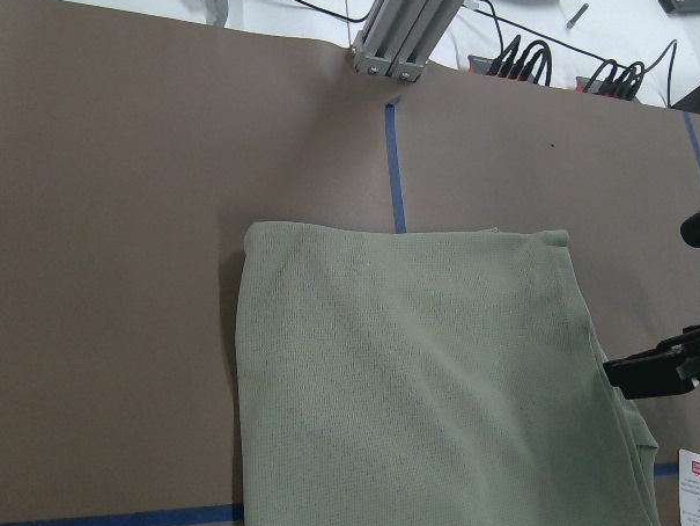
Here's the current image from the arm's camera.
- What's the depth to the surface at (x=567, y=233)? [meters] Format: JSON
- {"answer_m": 0.532}
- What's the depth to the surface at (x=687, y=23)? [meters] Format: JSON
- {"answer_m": 0.931}
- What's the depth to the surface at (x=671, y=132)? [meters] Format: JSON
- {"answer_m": 0.643}
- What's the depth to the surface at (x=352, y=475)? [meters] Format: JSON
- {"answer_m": 0.376}
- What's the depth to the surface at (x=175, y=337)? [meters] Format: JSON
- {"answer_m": 0.380}
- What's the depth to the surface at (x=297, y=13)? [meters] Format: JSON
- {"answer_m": 0.667}
